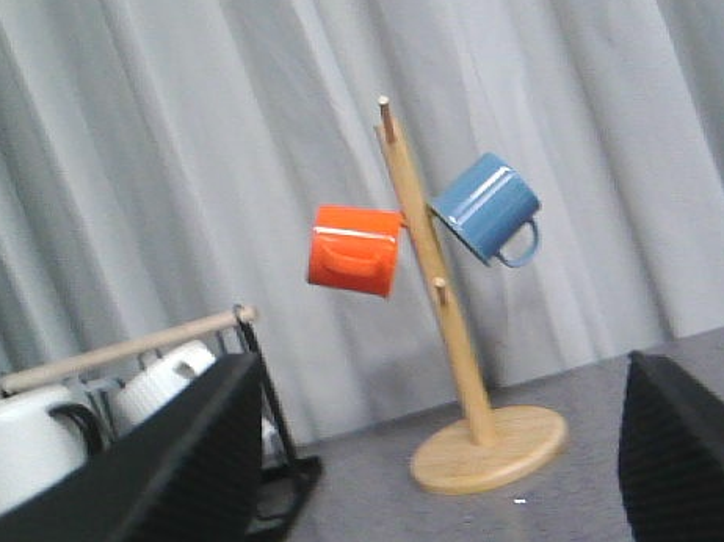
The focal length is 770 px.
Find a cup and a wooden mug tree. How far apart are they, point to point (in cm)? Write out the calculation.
Cup: at (488, 202), depth ≈ 64.1 cm
Wooden mug tree: at (495, 445), depth ≈ 65.8 cm
Difference in the image plane ≈ 20.7 cm
Depth difference = 65.8 - 64.1 = 1.7 cm
Straight-line distance = sqrt(difference in the image plane^2 + depth difference^2) = sqrt(20.7^2 + 1.7^2) = 20.8 cm
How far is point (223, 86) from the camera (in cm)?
82.7
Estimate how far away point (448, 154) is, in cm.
81.2
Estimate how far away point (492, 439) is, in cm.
67.5
